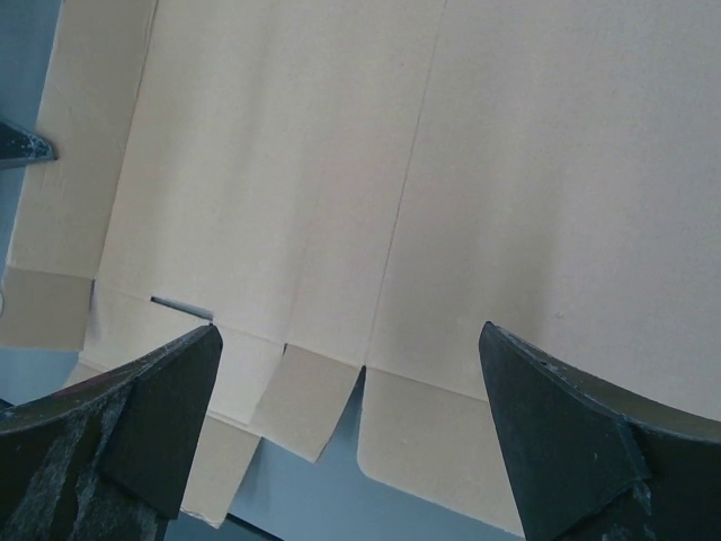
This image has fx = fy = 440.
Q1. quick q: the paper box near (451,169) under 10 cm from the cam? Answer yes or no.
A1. no

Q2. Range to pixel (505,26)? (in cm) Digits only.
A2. 25.1

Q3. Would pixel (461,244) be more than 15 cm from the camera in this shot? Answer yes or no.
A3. yes

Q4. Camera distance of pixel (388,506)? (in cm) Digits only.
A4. 25.8

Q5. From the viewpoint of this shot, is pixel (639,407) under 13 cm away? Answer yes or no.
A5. yes

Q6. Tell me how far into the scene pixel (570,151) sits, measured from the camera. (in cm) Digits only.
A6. 23.4

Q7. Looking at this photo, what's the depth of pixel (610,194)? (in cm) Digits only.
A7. 22.6

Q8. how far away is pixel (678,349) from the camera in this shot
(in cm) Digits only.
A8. 21.1

